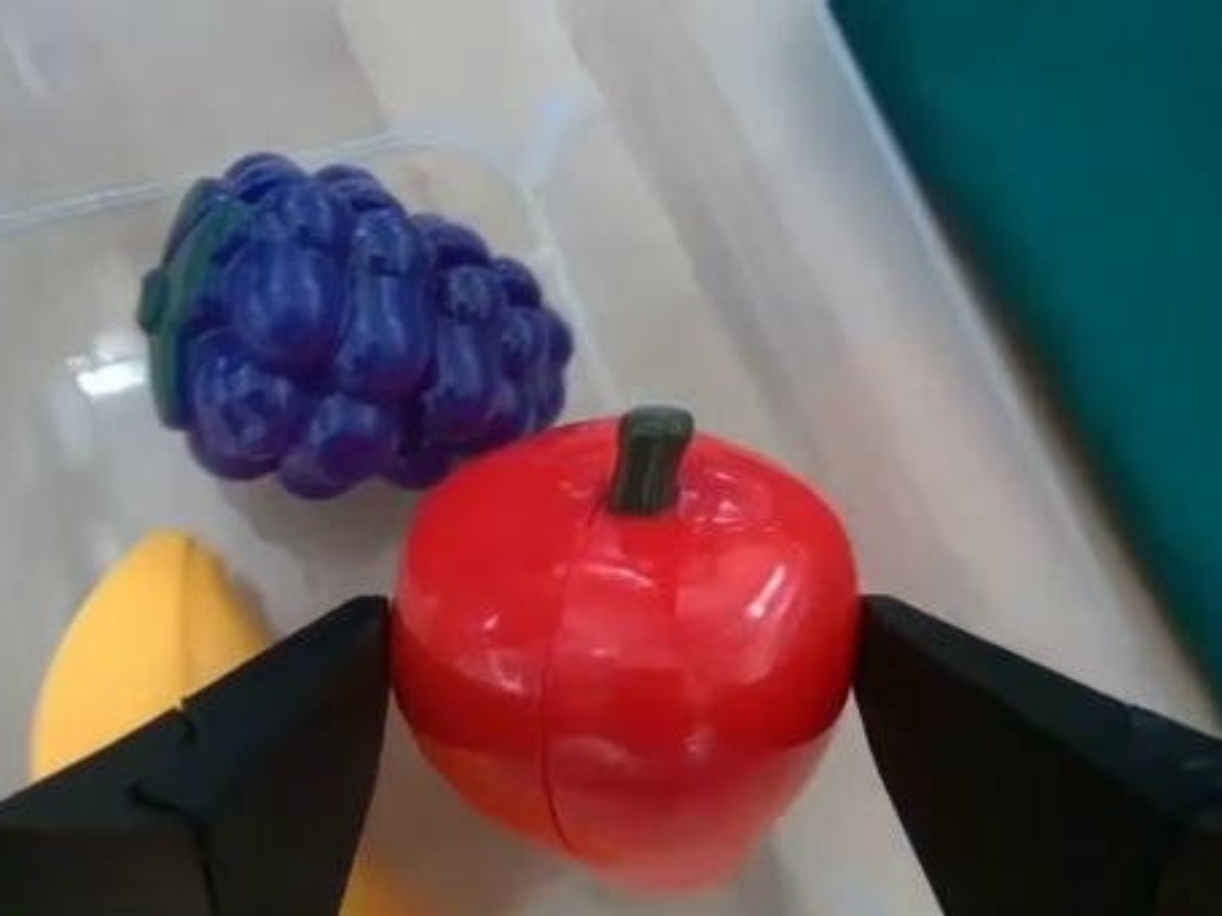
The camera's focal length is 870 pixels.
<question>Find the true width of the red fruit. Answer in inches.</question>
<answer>~2.1 inches.</answer>
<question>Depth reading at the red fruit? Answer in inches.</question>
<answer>~3.5 inches.</answer>
